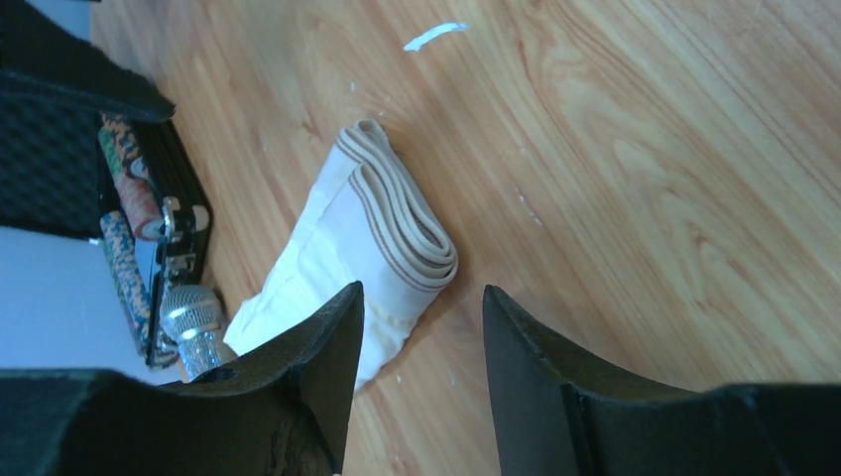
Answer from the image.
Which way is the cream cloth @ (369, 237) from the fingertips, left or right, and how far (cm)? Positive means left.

2.2

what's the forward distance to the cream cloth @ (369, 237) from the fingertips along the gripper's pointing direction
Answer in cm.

2.6

